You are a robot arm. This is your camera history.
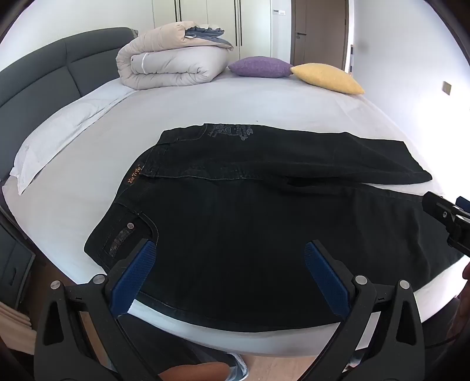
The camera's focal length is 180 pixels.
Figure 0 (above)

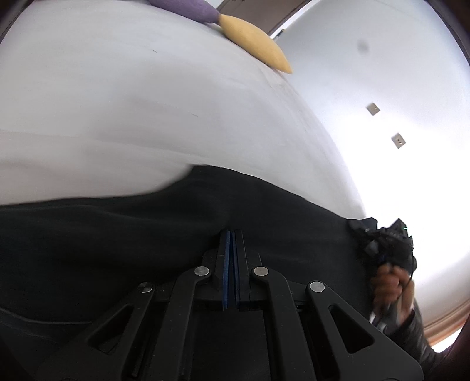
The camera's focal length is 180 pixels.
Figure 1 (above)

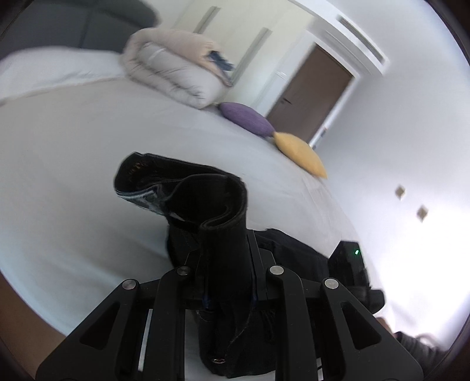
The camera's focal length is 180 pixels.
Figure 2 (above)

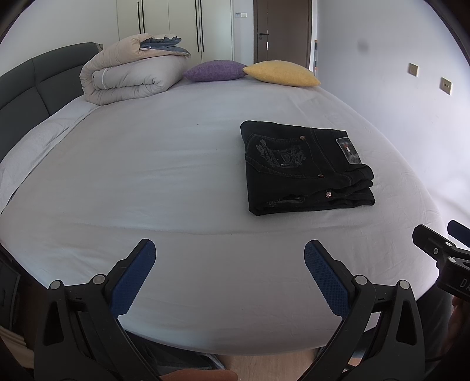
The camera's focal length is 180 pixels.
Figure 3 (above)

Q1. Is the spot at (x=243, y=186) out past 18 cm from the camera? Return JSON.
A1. {"value": true}

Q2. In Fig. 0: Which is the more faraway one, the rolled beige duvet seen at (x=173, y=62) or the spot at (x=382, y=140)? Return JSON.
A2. {"value": "rolled beige duvet seen at (x=173, y=62)"}

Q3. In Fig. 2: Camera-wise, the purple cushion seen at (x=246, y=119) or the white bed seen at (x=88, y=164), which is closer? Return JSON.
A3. {"value": "white bed"}

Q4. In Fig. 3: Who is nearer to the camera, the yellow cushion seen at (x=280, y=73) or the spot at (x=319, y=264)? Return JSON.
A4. {"value": "spot at (x=319, y=264)"}

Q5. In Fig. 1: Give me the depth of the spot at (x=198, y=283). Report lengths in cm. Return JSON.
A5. {"value_cm": 6.8}

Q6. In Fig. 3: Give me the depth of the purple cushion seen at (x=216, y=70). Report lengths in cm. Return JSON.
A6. {"value_cm": 95.3}

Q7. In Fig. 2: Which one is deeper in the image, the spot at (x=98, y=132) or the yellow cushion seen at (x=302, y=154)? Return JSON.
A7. {"value": "yellow cushion seen at (x=302, y=154)"}

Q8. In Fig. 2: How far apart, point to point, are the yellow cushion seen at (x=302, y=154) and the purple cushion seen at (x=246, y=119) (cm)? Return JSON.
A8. {"value_cm": 45.7}

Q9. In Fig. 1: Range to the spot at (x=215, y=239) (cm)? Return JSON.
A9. {"value_cm": 11.6}

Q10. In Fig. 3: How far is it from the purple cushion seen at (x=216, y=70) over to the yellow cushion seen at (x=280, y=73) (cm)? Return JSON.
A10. {"value_cm": 38.6}

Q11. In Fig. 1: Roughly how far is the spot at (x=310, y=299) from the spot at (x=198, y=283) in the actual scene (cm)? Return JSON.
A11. {"value_cm": 4.6}

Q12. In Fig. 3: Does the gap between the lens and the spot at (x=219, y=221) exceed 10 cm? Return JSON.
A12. {"value": true}

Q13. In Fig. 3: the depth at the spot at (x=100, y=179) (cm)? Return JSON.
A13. {"value_cm": 35.2}

